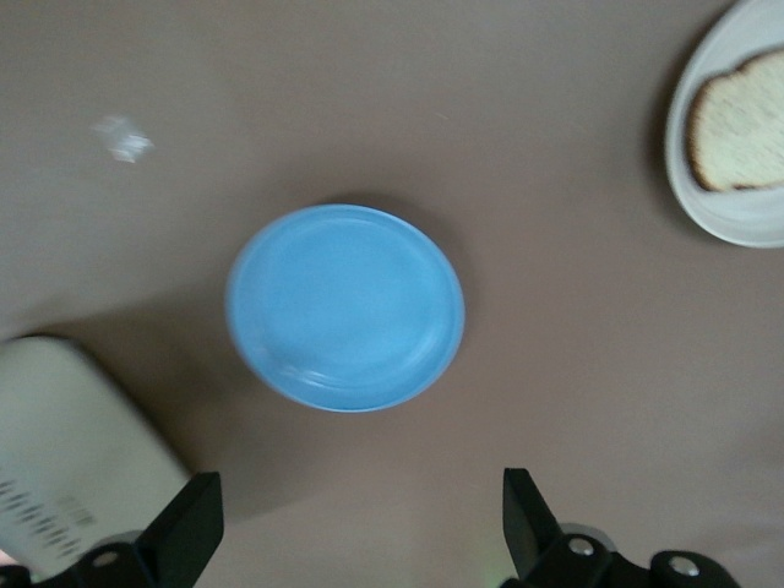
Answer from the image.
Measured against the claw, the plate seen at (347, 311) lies left.
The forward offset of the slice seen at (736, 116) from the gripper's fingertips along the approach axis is twenty-one centimetres.
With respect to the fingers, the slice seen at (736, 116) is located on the right.
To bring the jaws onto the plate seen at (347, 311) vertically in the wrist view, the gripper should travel three centimetres up.
